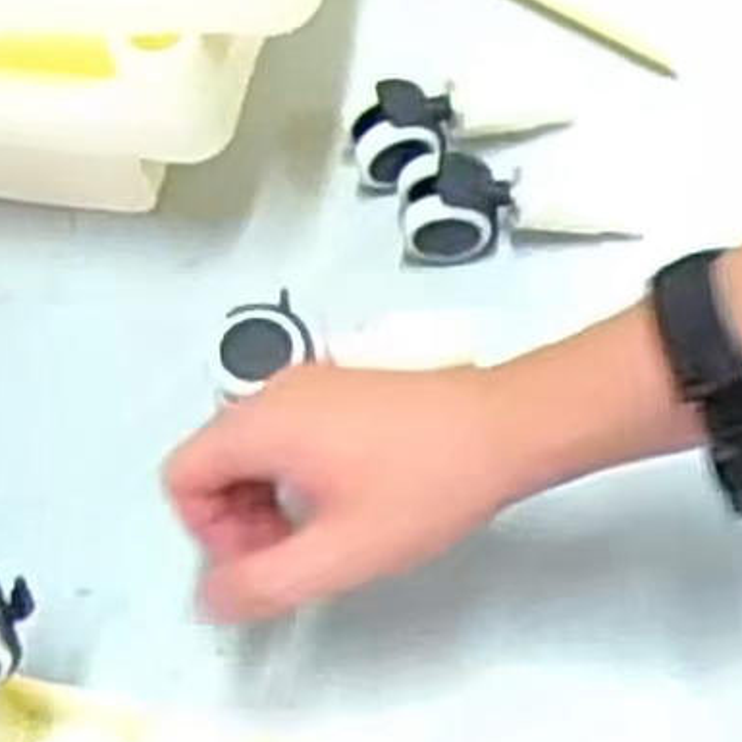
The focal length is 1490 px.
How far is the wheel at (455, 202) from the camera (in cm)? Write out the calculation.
Opposite edges: (455, 150), (455, 266)
Actual span ≈ 5.1 cm
Span in the image = 266 - 150 = 116 px
Depth = focal length * actual span / span in the image = 1490 * 5.1 / 116 = 65.5 cm
